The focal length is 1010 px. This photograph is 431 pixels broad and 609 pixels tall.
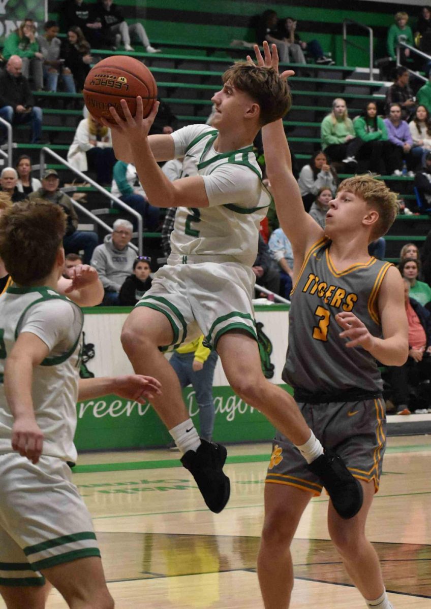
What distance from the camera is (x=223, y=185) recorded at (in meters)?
3.91

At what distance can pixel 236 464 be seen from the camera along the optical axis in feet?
29.9

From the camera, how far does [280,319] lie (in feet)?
35.0

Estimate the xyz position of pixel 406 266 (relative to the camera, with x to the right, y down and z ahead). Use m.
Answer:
(2.25, -0.45, 11.88)

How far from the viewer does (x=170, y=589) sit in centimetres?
486

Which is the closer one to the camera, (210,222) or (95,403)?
(210,222)

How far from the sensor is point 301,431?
374cm

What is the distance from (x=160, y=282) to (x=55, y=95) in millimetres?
11804

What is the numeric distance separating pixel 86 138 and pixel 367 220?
9.79 metres

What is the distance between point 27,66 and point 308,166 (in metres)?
4.47

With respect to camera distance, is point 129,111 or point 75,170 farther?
point 75,170

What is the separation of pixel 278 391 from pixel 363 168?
1312 centimetres

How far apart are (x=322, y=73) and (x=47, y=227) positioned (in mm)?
17209

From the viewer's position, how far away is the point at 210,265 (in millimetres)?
4023

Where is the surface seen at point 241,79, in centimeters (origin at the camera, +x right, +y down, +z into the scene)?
(11, -91, 406)

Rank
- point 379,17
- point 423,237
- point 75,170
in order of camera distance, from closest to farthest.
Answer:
point 75,170 < point 423,237 < point 379,17

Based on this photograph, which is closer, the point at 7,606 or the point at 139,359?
the point at 7,606

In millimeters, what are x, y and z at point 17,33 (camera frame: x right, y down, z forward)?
(-3010, -4130, 15312)

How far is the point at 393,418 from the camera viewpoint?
11133 millimetres

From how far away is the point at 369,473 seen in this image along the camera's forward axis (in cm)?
385

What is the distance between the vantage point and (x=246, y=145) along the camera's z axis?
4156mm

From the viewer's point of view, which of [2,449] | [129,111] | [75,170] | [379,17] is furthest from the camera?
[379,17]

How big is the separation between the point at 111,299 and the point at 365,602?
6.94m
